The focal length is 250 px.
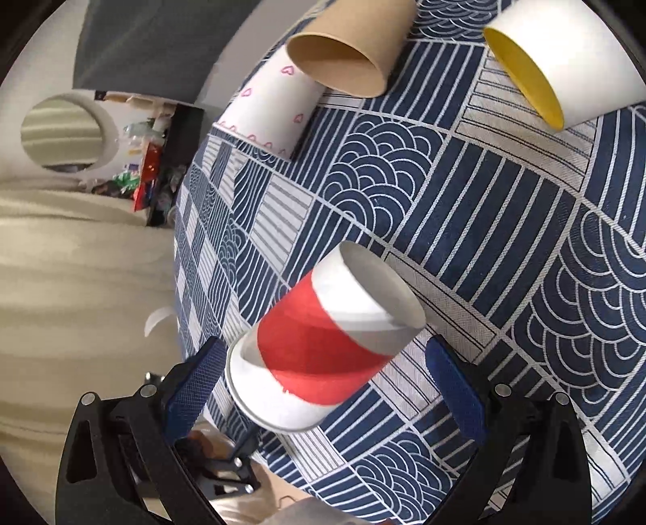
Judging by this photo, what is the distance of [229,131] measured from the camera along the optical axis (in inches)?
5.88

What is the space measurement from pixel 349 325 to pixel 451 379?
0.047 m

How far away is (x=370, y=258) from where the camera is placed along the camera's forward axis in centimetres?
11.2

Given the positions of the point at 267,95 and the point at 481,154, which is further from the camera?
the point at 267,95

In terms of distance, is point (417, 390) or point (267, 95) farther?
point (267, 95)

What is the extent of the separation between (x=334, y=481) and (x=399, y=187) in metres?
0.234

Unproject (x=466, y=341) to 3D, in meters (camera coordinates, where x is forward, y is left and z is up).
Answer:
(0.101, -0.069, -0.034)

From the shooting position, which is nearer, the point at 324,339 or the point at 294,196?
the point at 324,339

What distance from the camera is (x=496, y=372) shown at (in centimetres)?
8.8

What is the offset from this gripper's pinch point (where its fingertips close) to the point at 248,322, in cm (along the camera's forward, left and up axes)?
(12.4, 8.0, -2.1)

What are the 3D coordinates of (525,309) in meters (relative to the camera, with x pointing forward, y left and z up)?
(0.081, -0.089, -0.017)

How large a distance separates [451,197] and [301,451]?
236 mm

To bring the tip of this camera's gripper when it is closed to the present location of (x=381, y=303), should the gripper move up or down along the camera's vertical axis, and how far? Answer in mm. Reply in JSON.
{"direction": "up", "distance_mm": 24}

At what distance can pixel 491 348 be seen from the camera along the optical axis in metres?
0.091

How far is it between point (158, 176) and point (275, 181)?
868 millimetres

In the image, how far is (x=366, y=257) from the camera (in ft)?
0.358

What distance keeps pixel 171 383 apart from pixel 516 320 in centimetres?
14.1

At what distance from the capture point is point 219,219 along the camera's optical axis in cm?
33.1

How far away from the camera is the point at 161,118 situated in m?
0.744

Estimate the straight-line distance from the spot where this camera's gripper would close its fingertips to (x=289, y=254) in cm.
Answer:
9.3

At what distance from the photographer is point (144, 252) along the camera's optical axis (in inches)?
43.31

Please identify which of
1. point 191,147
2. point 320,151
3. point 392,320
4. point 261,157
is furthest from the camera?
point 191,147

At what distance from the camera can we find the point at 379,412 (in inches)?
5.25

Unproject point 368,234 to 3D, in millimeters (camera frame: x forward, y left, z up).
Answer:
(146, -28, 20)

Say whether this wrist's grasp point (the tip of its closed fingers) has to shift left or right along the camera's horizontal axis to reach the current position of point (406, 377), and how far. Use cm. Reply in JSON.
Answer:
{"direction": "right", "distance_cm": 4.6}

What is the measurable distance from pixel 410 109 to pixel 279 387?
168mm

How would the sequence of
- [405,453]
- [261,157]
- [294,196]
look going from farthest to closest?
[261,157], [294,196], [405,453]
